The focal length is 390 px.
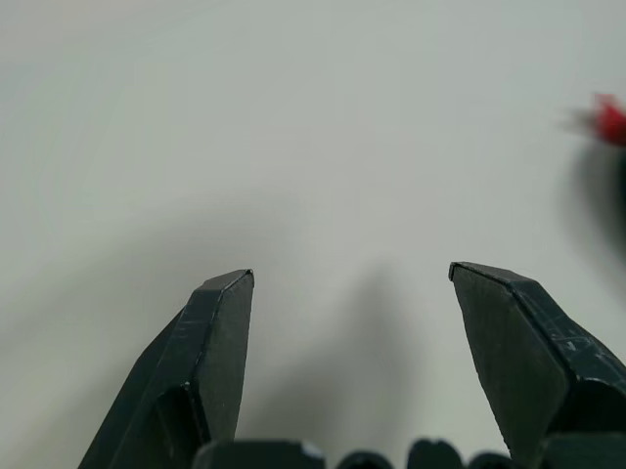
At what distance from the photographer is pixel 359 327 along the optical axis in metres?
0.131

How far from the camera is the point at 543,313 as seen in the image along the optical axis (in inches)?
2.73

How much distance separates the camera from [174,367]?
6.2cm

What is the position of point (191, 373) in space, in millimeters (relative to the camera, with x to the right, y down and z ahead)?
(-19, 22, 61)

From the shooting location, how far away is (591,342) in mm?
64

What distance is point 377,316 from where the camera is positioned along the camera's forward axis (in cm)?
13.5

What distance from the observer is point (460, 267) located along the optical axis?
0.340ft

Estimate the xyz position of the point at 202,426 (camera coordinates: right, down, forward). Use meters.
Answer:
(-0.018, 0.032, 0.063)

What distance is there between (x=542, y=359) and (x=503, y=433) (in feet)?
0.074

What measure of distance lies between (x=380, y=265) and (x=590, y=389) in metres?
0.094

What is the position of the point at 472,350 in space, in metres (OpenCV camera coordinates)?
(0.039, 0.028, 0.094)

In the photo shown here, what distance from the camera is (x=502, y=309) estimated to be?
0.254 feet

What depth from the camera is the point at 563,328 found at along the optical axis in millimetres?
66

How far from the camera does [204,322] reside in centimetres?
7.0
